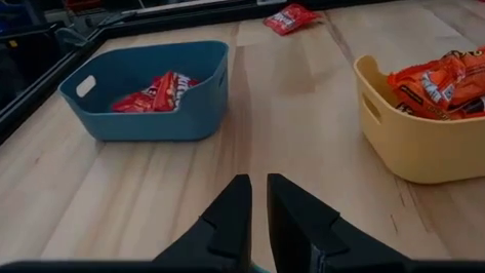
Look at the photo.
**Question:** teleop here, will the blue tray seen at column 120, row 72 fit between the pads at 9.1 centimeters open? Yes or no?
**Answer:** no

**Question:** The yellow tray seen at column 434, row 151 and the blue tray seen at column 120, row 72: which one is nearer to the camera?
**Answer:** yellow tray

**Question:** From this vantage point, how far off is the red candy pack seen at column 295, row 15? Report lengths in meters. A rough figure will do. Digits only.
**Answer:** 0.50

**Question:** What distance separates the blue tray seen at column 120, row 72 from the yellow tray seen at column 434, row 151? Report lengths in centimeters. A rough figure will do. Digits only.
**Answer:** 31

